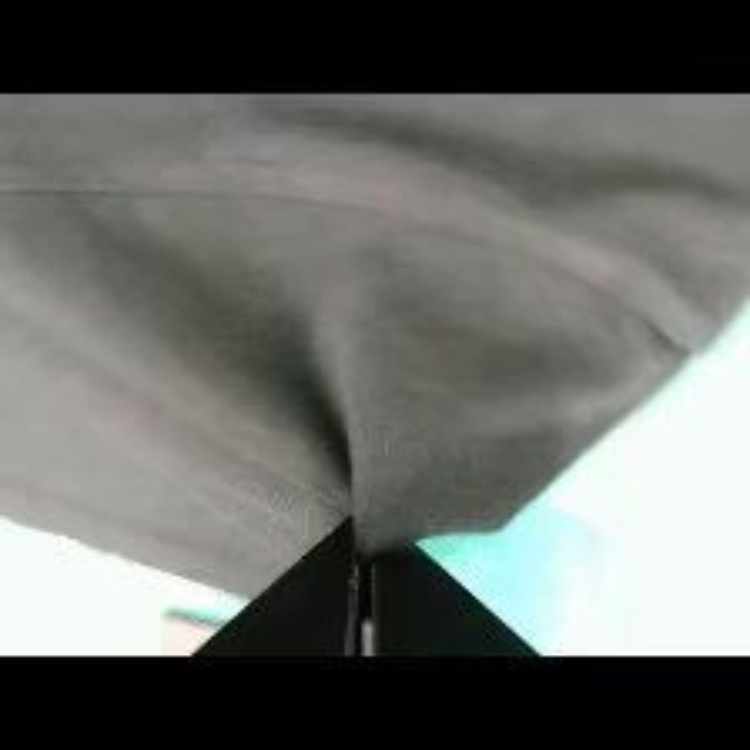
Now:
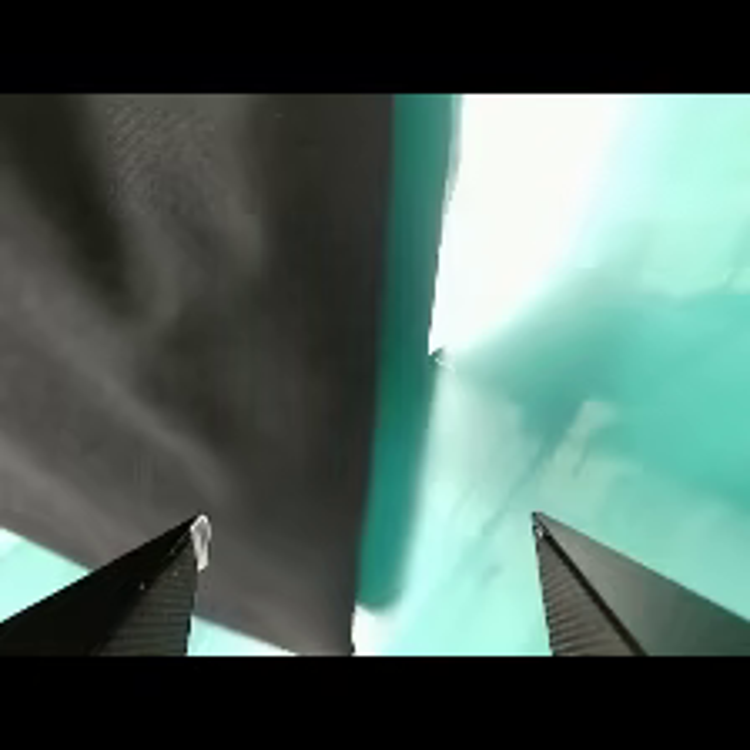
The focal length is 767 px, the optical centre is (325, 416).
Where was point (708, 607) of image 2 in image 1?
on the gripper
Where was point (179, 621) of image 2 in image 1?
on the gripper
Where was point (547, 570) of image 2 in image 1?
on the gripper
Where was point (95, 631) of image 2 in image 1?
on the gripper
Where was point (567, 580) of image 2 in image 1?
on the gripper
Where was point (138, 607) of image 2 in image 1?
on the gripper
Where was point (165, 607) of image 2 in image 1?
on the gripper
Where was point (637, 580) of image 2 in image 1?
on the gripper
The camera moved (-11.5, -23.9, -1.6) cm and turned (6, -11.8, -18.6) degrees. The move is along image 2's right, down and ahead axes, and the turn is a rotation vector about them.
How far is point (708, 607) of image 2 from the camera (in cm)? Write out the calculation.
Same point in image 1: it moves with the camera, so can't triangulate
Depth: about 11.8 cm
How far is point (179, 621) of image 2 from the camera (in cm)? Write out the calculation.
Same point in image 1: it moves with the camera, so can't triangulate
Depth: about 15.0 cm
